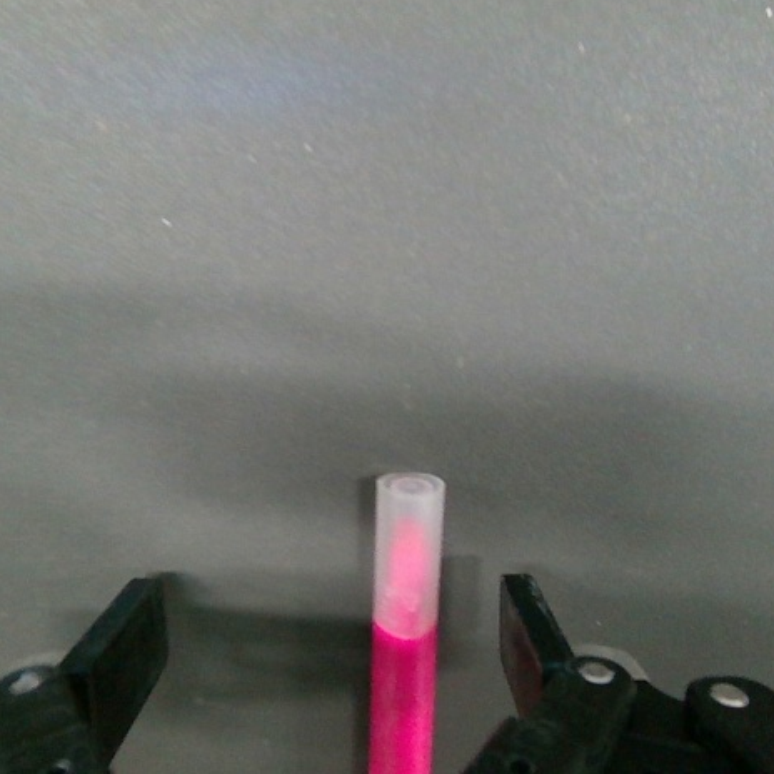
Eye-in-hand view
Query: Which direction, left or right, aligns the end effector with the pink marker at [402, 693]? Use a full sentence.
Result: In the photo, the pink marker at [402, 693] is found to the right of the gripper.
